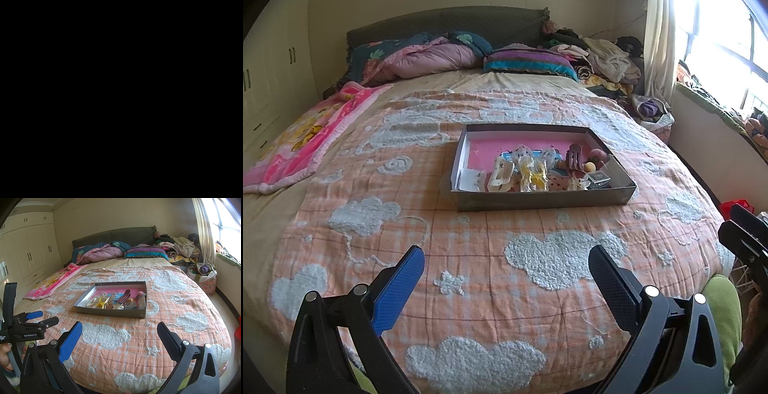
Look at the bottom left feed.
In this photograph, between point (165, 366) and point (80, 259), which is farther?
point (80, 259)

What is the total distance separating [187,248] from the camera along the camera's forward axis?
1.157m

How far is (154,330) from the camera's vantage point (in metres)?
0.264

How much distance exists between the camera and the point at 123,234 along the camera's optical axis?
1.782 meters

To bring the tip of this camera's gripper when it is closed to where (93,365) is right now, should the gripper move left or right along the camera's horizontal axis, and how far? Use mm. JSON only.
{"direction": "left", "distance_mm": 75}

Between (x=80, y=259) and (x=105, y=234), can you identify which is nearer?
(x=80, y=259)

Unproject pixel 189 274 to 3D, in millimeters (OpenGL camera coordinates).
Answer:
(1141, 364, -1162)

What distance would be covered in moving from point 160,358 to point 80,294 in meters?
0.511

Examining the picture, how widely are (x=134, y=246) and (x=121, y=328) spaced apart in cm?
201.3

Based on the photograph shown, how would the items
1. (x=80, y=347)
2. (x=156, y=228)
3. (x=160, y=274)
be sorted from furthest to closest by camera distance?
(x=156, y=228)
(x=160, y=274)
(x=80, y=347)

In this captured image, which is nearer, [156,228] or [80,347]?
[80,347]

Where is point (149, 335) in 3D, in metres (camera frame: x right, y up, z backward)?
(0.090, -0.116, -0.253)

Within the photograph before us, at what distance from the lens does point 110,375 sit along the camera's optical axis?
17.5 centimetres

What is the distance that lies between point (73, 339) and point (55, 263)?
3161 millimetres

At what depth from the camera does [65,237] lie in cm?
203.9

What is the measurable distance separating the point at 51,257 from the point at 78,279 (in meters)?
2.371

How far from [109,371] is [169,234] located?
256.7cm

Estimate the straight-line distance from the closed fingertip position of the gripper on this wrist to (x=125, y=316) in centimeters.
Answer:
20.0

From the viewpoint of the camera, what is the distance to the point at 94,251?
134.7 cm

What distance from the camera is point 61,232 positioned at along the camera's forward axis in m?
1.922

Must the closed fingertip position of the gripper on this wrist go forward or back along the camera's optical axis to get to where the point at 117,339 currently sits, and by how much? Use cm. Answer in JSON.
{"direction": "forward", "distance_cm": 13.3}

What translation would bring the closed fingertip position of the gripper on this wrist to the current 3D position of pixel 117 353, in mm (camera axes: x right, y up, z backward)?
(-7, -119, -93)

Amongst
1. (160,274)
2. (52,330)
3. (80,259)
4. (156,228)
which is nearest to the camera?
(52,330)

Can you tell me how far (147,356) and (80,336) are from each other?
22.2cm

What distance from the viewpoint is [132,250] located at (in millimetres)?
1215

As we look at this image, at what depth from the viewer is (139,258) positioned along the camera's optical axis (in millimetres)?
1220

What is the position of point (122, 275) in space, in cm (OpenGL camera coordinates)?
(2.0, 15.9, -68.8)
